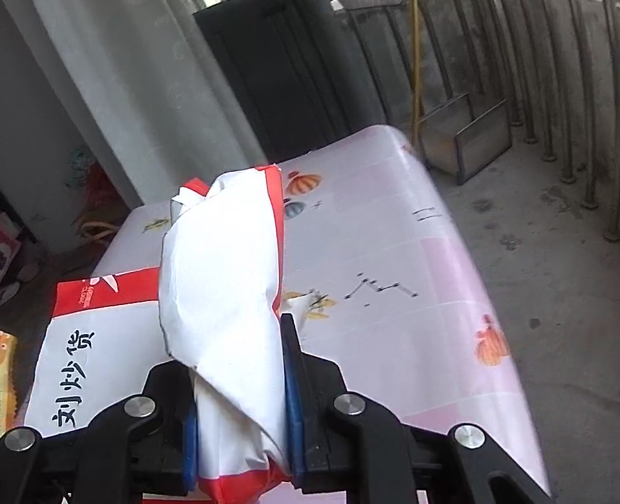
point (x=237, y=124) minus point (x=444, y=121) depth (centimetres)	-30.6
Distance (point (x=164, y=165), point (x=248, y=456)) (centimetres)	106.5
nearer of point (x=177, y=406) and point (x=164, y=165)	point (x=177, y=406)
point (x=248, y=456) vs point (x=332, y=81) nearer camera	point (x=248, y=456)
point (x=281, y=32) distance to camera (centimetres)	94.9
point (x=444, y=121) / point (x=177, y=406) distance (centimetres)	149.9
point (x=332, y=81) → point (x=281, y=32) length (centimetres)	19.6
